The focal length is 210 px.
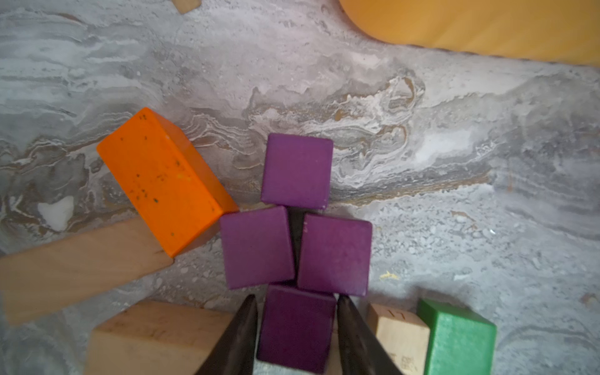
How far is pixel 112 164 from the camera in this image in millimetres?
94

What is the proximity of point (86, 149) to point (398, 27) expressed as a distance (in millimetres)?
185

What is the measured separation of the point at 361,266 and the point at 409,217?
0.160 ft

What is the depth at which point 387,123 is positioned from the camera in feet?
0.402

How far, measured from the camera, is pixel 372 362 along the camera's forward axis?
0.059 metres

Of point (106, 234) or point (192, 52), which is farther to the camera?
point (192, 52)

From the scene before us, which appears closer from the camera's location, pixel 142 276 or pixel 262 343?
pixel 262 343

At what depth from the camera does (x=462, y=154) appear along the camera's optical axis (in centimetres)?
12.0

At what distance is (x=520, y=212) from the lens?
11.7 cm

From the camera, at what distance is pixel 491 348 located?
3.83 inches

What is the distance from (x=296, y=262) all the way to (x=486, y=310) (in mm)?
107

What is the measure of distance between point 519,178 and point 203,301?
18.8 centimetres

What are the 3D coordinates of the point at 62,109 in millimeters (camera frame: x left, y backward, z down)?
(142, -127, -42)

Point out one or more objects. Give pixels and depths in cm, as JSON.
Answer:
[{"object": "purple brick", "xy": [295, 327], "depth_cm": 8.6}]

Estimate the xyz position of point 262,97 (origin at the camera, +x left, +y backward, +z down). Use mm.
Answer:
(21, -125, -48)

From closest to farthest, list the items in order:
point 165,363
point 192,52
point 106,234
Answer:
point 165,363 < point 106,234 < point 192,52

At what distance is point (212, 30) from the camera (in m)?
0.129

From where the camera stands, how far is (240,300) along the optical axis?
4.56 inches
